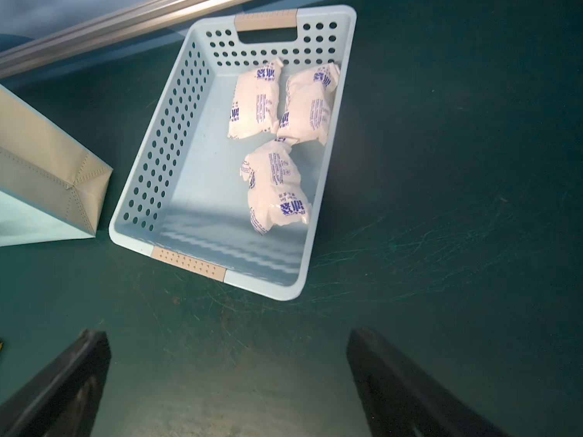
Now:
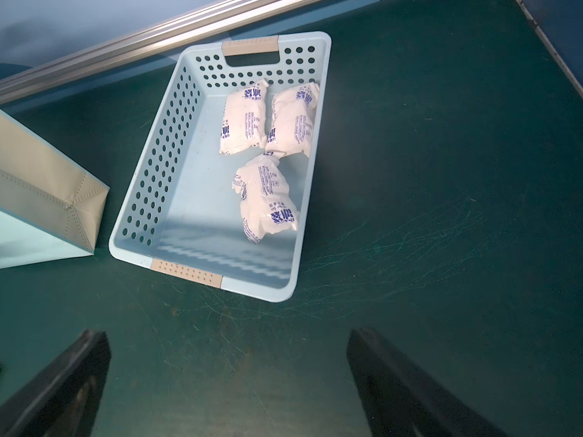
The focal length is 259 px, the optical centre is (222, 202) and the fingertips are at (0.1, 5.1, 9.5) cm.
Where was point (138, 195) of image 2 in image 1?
[141, 178]
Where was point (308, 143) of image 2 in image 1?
[324, 129]
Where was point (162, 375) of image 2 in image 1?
[161, 362]
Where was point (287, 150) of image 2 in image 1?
[300, 137]
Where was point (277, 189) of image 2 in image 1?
[288, 178]
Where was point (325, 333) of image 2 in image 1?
[331, 332]
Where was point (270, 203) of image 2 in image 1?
[280, 193]
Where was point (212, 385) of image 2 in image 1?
[211, 376]
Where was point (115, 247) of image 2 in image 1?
[116, 233]
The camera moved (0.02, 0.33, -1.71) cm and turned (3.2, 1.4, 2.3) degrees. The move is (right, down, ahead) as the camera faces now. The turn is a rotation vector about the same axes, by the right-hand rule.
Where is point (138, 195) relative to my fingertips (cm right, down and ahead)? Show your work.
In image 1: (141, 178)
Lens distortion: small
With the camera's turn undone = (141, 178) rotated by (-3.2, -1.4, -2.3) degrees = (134, 196)
Shift in x = 134 - 138 = -4 px, too small to triangulate
Depth by eye ~ 33.4 cm
Right of the camera = (x - centre x) * depth / focal length = (138 - 222) * 33.4 / 259 = -10.8 cm
Down from the camera = (y - centre y) * depth / focal length = (195 - 202) * 33.4 / 259 = -0.9 cm
Offset = (right, down, depth) - fingertips = (-10.8, -0.9, 33.4) - (0.1, 5.1, 9.5) = (-10.9, -6.0, 23.9) cm
Between the fingers? no
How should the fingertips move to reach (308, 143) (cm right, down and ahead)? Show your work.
In image 1: (324, 129)
Lens distortion: small
With the camera's turn undone = (324, 129) rotated by (-3.2, -1.4, -2.3) degrees = (313, 141)
Shift in x = 313 - 308 = 5 px, too small to triangulate
Depth by eye ~ 30.8 cm
Right of the camera ~ 10.2 cm
Down from the camera ~ -6.5 cm
Offset = (right, down, depth) - fingertips = (10.2, -6.5, 30.8) - (0.1, 5.1, 9.5) = (10.1, -11.6, 21.3) cm
Between the fingers? no
